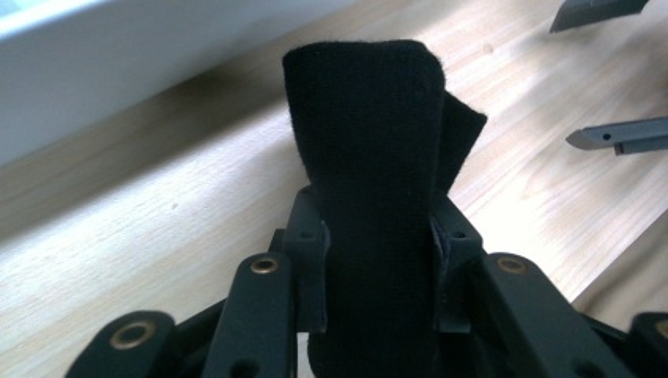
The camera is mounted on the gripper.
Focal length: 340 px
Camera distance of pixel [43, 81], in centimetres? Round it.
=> 7 cm.
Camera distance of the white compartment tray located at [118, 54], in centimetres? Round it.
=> 8 cm.
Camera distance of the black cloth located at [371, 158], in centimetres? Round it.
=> 8 cm.
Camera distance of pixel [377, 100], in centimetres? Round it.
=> 7 cm.
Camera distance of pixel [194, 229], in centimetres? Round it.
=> 14 cm.
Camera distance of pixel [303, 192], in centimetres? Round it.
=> 10 cm.
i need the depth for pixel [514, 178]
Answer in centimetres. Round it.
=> 19 cm.
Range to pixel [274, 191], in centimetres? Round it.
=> 15 cm.
